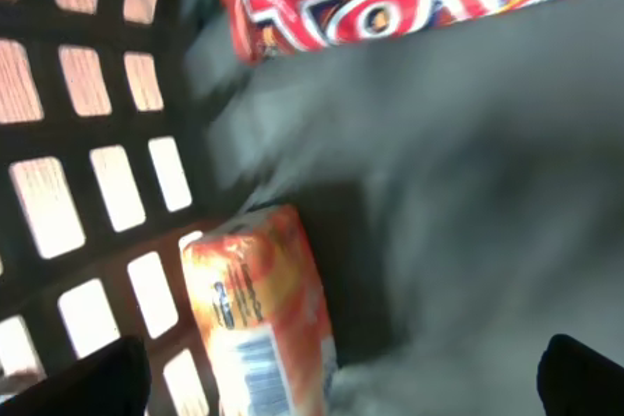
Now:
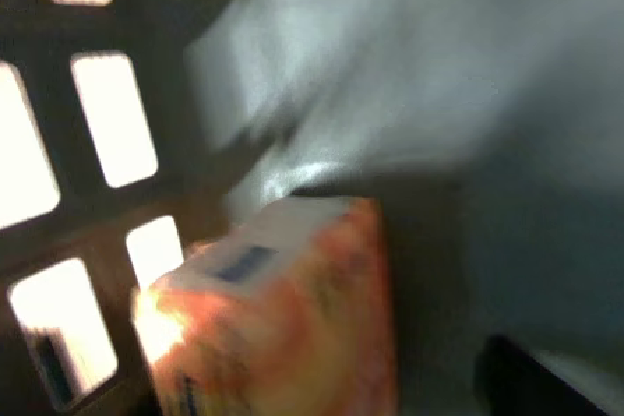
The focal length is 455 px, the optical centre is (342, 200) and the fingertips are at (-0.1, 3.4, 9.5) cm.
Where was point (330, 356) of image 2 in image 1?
[288, 274]
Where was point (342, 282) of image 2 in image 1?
[287, 240]
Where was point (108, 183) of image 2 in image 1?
[168, 209]
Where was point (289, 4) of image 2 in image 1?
[264, 102]
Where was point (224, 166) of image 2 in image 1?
[230, 197]
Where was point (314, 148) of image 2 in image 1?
[282, 178]
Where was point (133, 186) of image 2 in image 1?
[180, 211]
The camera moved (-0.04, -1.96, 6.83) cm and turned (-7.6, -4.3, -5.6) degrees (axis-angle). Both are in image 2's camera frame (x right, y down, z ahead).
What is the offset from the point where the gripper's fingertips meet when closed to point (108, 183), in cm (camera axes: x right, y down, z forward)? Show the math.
In image 1: (168, 209)
Lens distortion: small
Corrected for the turn = (168, 209) rotated by (7.6, 4.3, 5.6) degrees = (208, 134)
Disparity in x = 208 - 108 = 100 px
Pixels from centre = 208 - 342 = -134 px
Depth = (focal length · move right - pixels from centre · move ahead) / disparity = (455 · (-0.04) - (-134) · 6.83) / 100 = (-18.2 - (-915.22)) / 100 = 897.02 / 100 = 9.0 cm
Right of the camera = (x - centre x) · depth / focal length = (108 - 342) · 9.0 / 455 = -4.6 cm
Down from the camera = (y - centre y) · depth / focal length = (183 - 200) · 9.0 / 455 = -0.3 cm
From the fingertips = (right, down, depth) - fingertips = (-4.6, -0.3, 9.0) - (-0.1, 3.4, 9.5) = (-4.5, -3.7, -0.5) cm
Is that point where the fingertips would close? no
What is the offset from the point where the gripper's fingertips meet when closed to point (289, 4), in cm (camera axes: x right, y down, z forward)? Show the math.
In image 1: (264, 102)
Lens distortion: small
Corrected for the turn = (264, 102) rotated by (7.6, 4.3, 5.6) degrees = (310, 32)
Disparity in y = 32 - 4 = 28 px
Pixels from centre = 32 - 200 = -168 px
Depth = (focal length · move down - pixels from centre · move ahead) / disparity = (455 · (-1.96) - (-168) · 6.83) / 28 = (-891.8 - (-1147.44)) / 28 = 255.64 / 28 = 9.1 cm
Right of the camera = (x - centre x) · depth / focal length = (289 - 342) · 9.1 / 455 = -1.1 cm
Down from the camera = (y - centre y) · depth / focal length = (4 - 200) · 9.1 / 455 = -3.9 cm
From the fingertips = (right, down, depth) - fingertips = (-1.1, -3.9, 9.1) - (-0.1, 3.4, 9.5) = (-1.0, -7.3, -0.4) cm
Is that point where the fingertips would close? no
